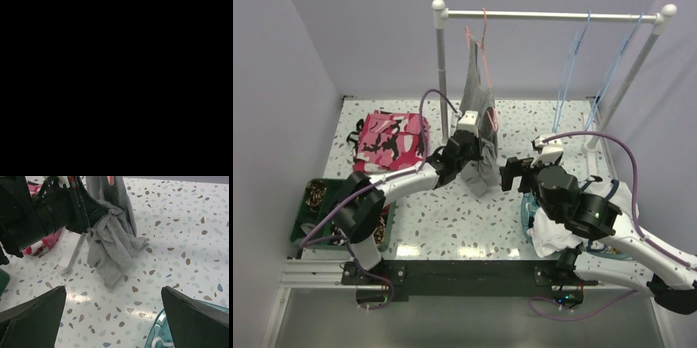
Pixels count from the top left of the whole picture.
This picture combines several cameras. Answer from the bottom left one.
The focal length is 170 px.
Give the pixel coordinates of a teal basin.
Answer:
[162, 335]

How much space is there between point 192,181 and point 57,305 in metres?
0.654

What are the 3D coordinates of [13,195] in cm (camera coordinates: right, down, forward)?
(-11.3, -7.5, 18.9)

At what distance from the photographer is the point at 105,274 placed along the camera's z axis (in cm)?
46.3

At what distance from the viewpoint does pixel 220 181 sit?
586mm

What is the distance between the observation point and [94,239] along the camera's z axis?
0.429 m

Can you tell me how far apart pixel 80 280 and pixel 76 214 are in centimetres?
24.7

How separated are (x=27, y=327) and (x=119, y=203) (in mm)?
343

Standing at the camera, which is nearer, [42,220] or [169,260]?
[42,220]

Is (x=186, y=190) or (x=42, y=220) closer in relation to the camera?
(x=42, y=220)

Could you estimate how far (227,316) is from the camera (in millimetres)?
78

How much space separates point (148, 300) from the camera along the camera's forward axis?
1.434ft

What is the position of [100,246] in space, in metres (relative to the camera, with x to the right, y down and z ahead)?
(-0.036, -0.040, 0.433)

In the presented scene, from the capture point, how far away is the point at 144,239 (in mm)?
504

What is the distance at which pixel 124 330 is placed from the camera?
411 mm

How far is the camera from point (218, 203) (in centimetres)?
54.5

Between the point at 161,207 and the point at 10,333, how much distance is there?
1.895 feet

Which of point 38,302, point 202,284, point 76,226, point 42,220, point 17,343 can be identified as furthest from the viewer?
point 202,284
